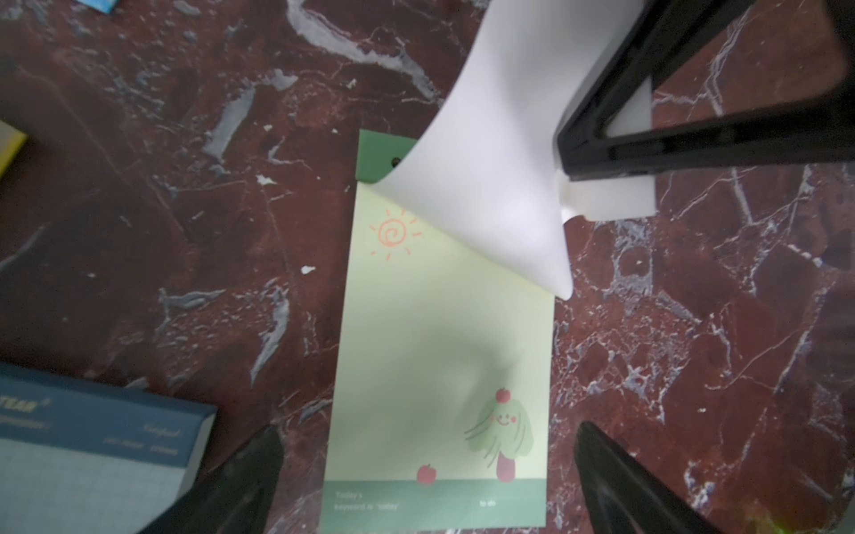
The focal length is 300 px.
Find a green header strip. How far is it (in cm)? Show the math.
Pixel: (396, 505)
Endpoints: (322, 507), (545, 505)
Size in the image = sqrt((545 - 322)^2 + (507 - 505)^2) = 223 px
Real size ≈ 8.7 cm
Depth = focal length * real size / size in the image = 300 * 8.7 / 223 = 11.7 cm
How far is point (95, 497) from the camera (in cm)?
9.7
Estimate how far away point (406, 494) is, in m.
0.112
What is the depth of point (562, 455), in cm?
14.5
